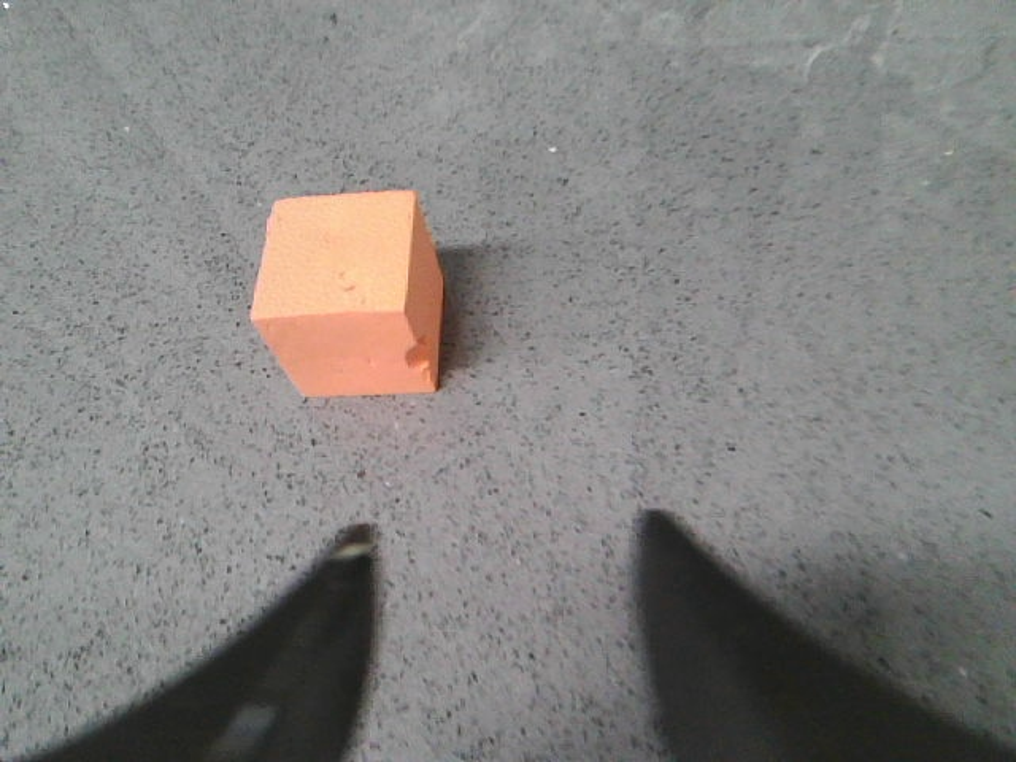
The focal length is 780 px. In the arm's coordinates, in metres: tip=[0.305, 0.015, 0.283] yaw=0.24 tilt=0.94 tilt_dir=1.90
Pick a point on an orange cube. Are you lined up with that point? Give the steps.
Orange cube: at (351, 284)
Where the gripper would land if lowered straight down: (589, 742)
Gap right in the picture ~ -0.074 m
Gap up in the picture ~ 0.147 m
Picture right, in the arm's axes = (cos(yaw), sin(yaw)) = (cos(0.24), sin(0.24)) = (0.971, 0.238)
Picture up, in the arm's axes = (-sin(yaw), cos(yaw)) = (-0.238, 0.971)
Move = gap right * picture right + gap up * picture up = -0.074 * (0.971, 0.238) + 0.147 * (-0.238, 0.971) = (-0.107, 0.125) m
Target = tip + move = (0.305, 0.015) + (-0.107, 0.125) = (0.198, 0.140) m
Distance to move = sqrt((-0.107)**2 + 0.125**2) = 0.165 m
Lined up (within 0.02 m)? 0.165 >= 0.02, so no
